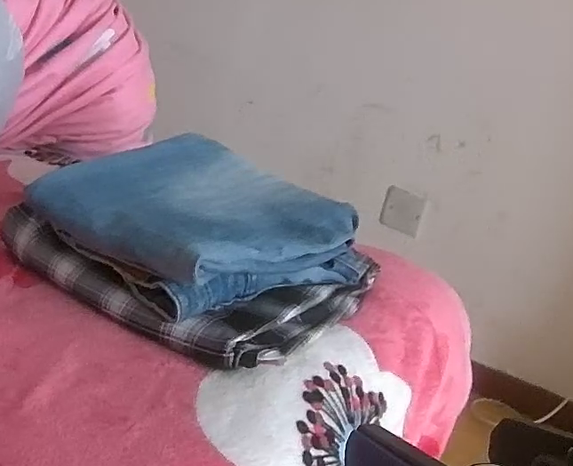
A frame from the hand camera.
How far away from the viewer does the surface at x=488, y=286 sit? In cm, please.
=> 126
What depth does the camera see the surface at x=362, y=46 at? In cm, please.
=> 120
At what distance from the camera does the surface at x=300, y=80 appear? In cm, please.
=> 126
Compare the surface at x=13, y=211 with the surface at x=345, y=38: which one is closer to the camera?
=> surface at x=13, y=211
Tell me how far into the scene the surface at x=43, y=47 sits, measured from the camera. In cm, please.
=> 63
I'm wondering how far the surface at x=345, y=38 is from the surface at x=174, y=164. In cm, please.
=> 75
